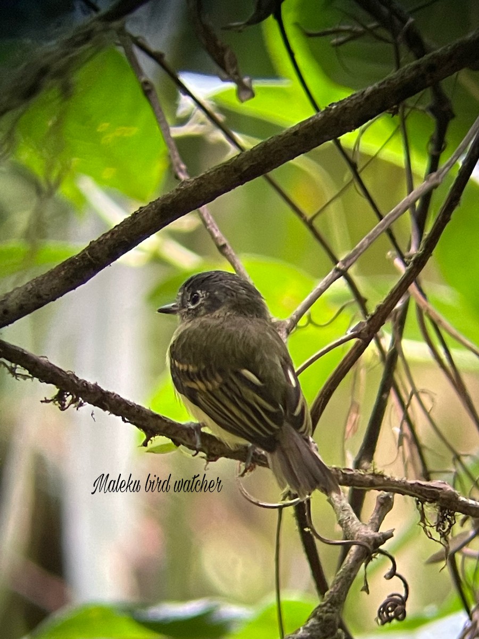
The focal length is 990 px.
Q: How much jaw opening does the thin twig near <176, 155> require, in mm?
A: About 4 millimeters.
Q: Depth reading at the bird near <244, 377>, in mm?
A: About 432 millimeters.
Q: The bird near <244, 377> width, in mm?
A: About 51 millimeters.
